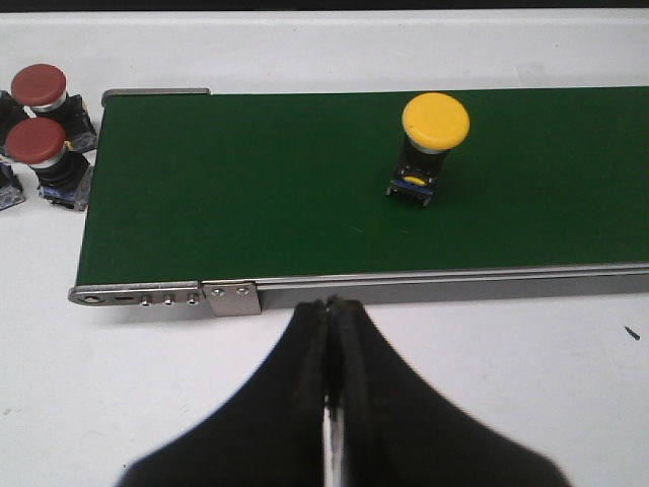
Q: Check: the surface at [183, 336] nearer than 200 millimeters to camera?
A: No.
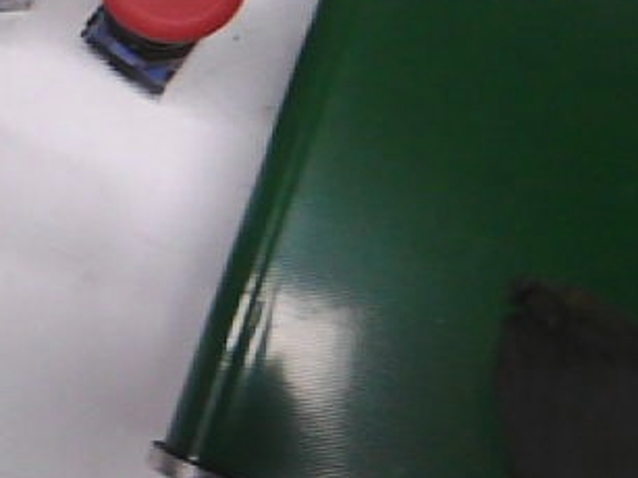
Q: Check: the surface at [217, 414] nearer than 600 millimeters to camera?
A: Yes.
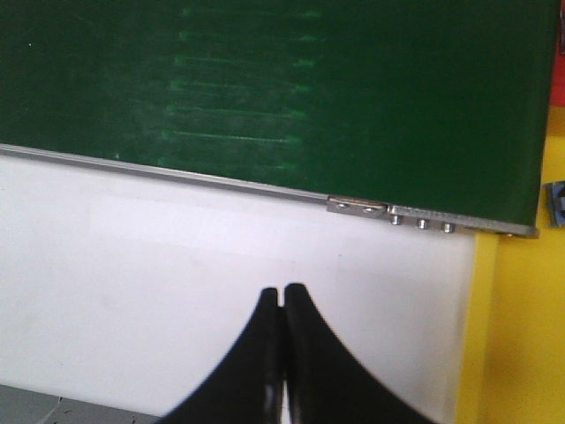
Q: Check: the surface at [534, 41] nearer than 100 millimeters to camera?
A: No.
